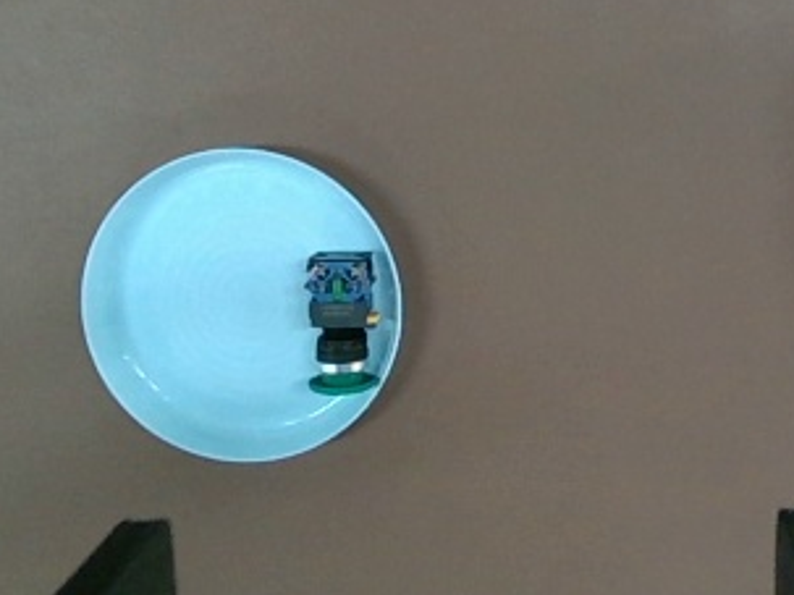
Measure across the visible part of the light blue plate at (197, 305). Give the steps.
Actual span ≈ 18.1 cm
Edges: (242, 150), (242, 460)
Span in the image = 460 - 150 = 310 px
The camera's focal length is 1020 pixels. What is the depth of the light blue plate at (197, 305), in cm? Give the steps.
Distance = focal length · actual span / span in the image = 1020 · 18.1 / 310 = 59.6 cm
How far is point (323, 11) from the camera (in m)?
0.58
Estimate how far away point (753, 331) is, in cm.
59.7
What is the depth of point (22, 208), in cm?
59.4
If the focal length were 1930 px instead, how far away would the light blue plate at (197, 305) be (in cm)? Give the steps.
Distance = focal length · actual span / span in the image = 1930 · 18.1 / 310 = 112.7 cm
